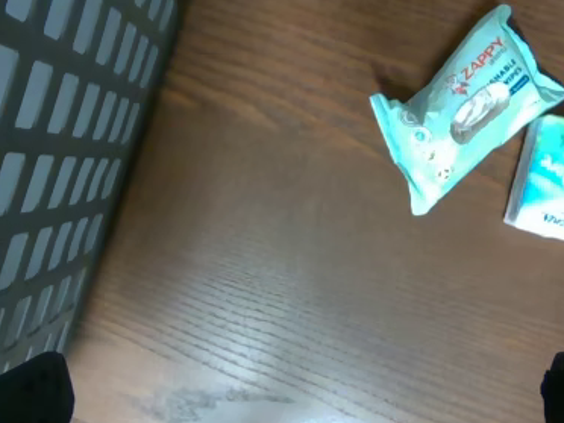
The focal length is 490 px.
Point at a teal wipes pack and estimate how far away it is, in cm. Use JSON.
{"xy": [488, 93], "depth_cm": 29.6}
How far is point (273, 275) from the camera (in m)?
0.348
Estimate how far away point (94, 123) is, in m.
0.262
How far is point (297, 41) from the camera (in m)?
0.341
